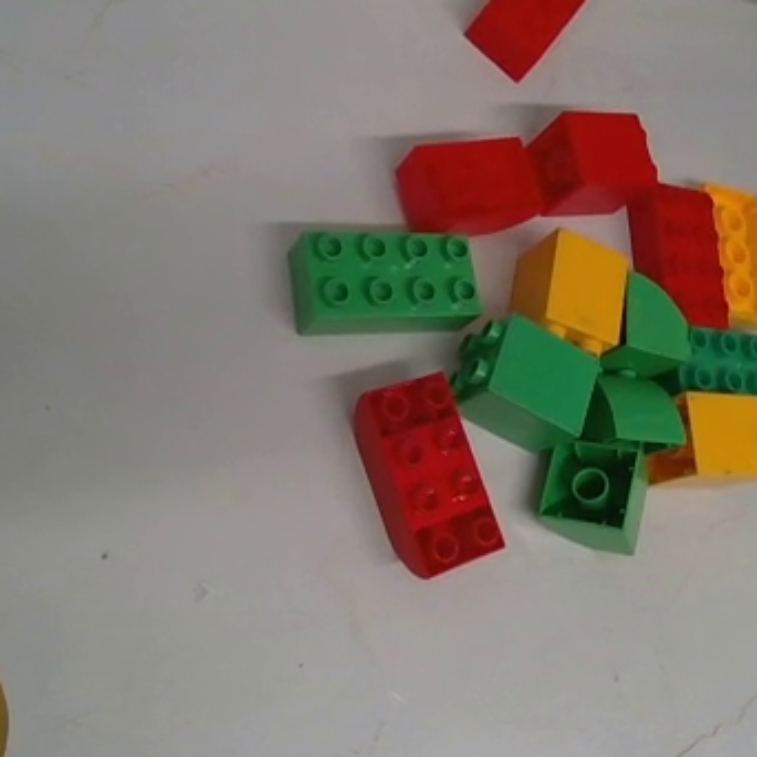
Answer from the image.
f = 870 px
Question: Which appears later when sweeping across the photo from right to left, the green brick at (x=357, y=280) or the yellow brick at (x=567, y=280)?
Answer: The green brick.

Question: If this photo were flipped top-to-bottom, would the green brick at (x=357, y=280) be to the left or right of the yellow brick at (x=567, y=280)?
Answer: Left.

